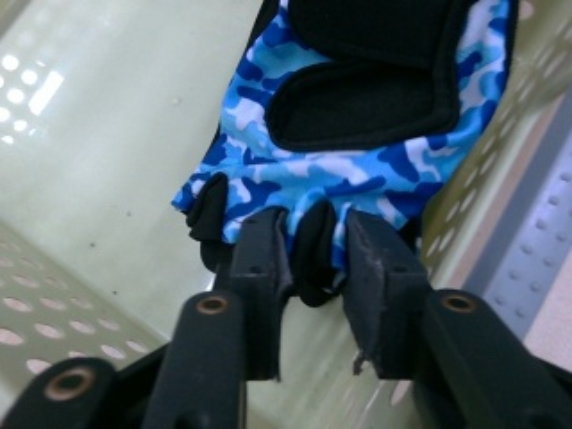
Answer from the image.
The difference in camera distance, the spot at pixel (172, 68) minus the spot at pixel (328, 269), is 10.3 cm.
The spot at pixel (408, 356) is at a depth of 7.4 cm.
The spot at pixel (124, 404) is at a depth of 6.1 cm.
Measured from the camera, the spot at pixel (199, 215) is 11.3 cm away.
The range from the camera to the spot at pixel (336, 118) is 10.0 cm.
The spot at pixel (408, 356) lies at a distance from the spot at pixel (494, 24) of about 7.3 cm.
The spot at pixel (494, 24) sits 8.5 cm from the camera.
